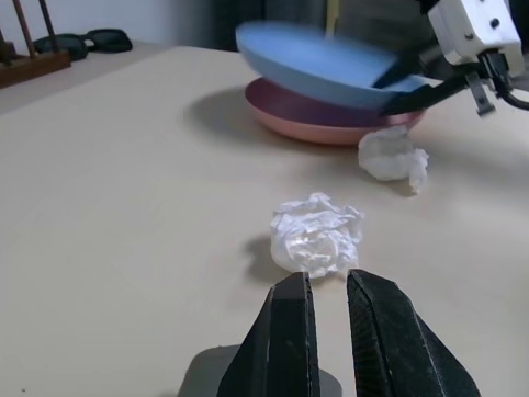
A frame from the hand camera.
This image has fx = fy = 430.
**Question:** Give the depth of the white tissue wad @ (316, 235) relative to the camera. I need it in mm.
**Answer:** 253

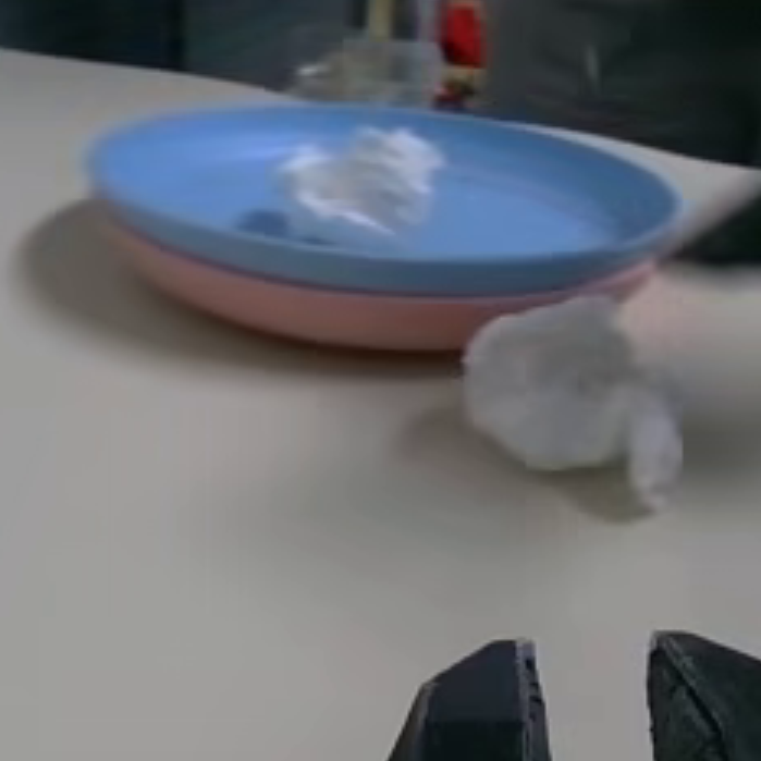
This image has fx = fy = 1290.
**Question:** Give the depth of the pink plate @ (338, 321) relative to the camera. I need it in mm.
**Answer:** 368

